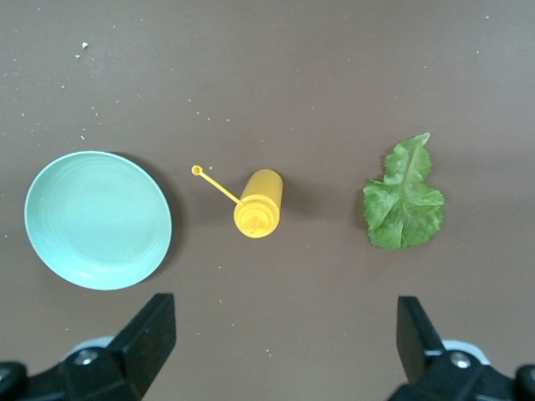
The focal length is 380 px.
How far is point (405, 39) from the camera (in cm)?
50.2
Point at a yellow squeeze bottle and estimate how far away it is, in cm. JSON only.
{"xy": [258, 203], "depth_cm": 38.8}
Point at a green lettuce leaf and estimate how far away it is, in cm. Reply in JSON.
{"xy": [403, 207], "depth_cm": 53.3}
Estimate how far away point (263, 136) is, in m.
0.52
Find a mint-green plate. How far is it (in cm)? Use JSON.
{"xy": [99, 220], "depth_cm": 53.6}
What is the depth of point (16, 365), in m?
0.11
